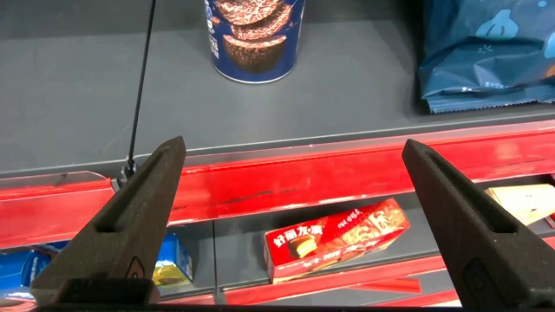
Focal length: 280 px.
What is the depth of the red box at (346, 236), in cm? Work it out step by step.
True size ≈ 23.8 cm
Edge pixels: (271, 258), (407, 220)
Apparent size = √((407 - 271)² + (258 - 220)²) = 141 px
Distance = focal length × true size / apparent size = 280 × 23.8 / 141 = 47.3 cm
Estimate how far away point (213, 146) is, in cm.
17.9
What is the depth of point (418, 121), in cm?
20.0
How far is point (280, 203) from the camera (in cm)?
19.2
